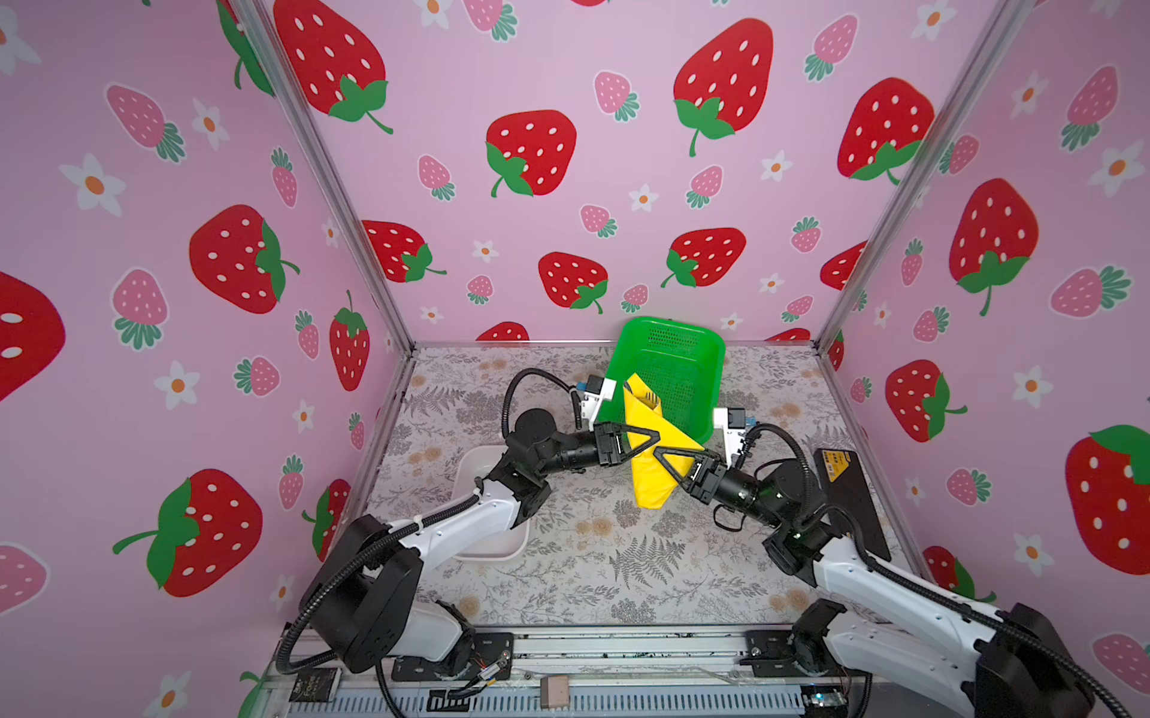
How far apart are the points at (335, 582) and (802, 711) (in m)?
0.735
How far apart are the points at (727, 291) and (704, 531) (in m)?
0.617
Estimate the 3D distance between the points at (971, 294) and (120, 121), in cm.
127.2
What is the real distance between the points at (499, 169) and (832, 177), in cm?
70.1
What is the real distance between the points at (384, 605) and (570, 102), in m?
0.862
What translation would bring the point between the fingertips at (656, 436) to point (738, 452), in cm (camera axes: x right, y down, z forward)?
11.8, 2.0, -3.6
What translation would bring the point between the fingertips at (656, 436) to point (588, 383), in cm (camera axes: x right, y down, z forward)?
-10.9, -8.5, 0.6
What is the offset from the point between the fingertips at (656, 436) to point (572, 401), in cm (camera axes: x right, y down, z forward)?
-13.4, -5.6, -1.2
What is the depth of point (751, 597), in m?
0.818
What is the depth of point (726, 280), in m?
1.126
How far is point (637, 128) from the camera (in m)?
0.850
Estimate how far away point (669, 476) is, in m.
0.665
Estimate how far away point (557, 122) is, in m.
0.852
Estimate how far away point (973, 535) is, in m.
0.704
